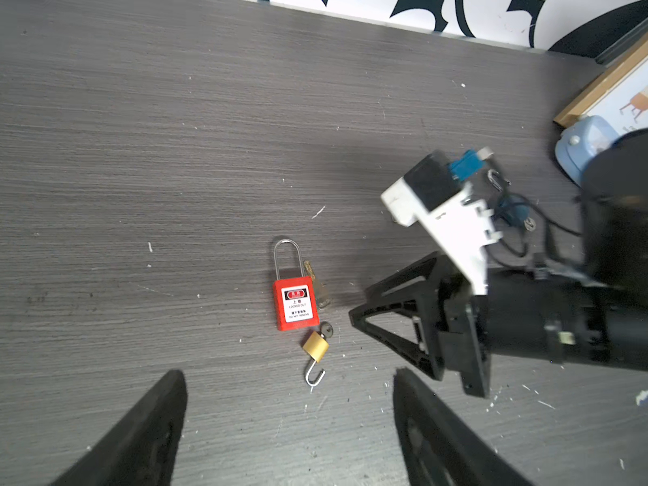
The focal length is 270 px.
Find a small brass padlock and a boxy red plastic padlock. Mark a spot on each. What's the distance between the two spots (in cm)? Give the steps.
Small brass padlock: pixel (315, 346), depth ≈ 26.7 cm
Boxy red plastic padlock: pixel (294, 290), depth ≈ 27.1 cm
Offset in the image plane ≈ 5.5 cm
Depth offset = 27.1 - 26.7 = 0.4 cm
Straight-line distance = √(offset in the image plane² + depth offset²) = √(5.5² + 0.4²) = 5.5 cm
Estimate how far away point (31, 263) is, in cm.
25.2
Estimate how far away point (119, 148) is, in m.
0.305
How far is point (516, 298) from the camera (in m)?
0.176
